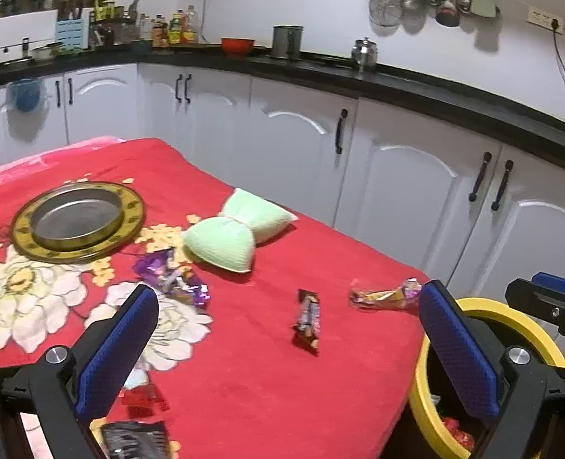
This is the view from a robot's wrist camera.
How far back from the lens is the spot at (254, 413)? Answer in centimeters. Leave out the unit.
21.2
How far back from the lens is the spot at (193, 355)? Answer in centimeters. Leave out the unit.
25.0
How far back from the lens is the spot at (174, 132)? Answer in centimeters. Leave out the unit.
137.1
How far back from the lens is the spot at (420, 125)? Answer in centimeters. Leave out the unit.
70.1
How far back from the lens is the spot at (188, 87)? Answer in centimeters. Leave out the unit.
120.1
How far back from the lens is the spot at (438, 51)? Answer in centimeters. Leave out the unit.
102.5
